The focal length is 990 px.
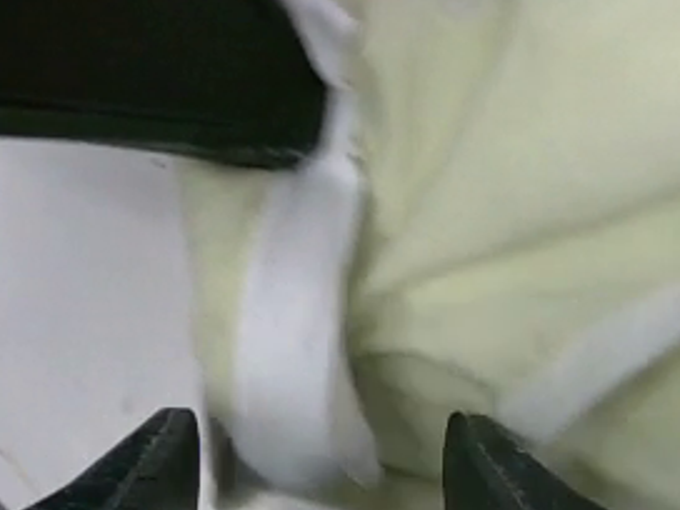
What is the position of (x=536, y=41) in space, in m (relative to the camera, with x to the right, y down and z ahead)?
(0.030, -0.032, 0.152)

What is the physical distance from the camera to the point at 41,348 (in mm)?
205

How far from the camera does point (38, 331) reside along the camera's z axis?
0.674 ft

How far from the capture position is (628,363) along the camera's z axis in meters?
0.14

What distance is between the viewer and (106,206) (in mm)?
196

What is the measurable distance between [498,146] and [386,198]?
20 millimetres

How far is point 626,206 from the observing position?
0.474 feet

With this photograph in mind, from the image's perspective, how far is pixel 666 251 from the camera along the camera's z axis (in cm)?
14.3

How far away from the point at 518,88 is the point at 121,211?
84 mm

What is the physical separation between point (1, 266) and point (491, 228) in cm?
11.2

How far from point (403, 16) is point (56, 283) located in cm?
9.2

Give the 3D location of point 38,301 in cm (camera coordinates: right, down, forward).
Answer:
(-6.3, 1.0, 20.5)

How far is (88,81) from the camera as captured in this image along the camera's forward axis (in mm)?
123

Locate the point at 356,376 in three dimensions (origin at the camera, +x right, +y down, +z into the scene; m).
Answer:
(0.003, 0.020, 0.161)

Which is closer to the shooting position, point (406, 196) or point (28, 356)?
point (406, 196)

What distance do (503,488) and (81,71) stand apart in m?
0.07

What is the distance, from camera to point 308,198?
6.29 inches

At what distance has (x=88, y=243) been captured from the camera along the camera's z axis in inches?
7.80

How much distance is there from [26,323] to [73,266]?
0.02 m
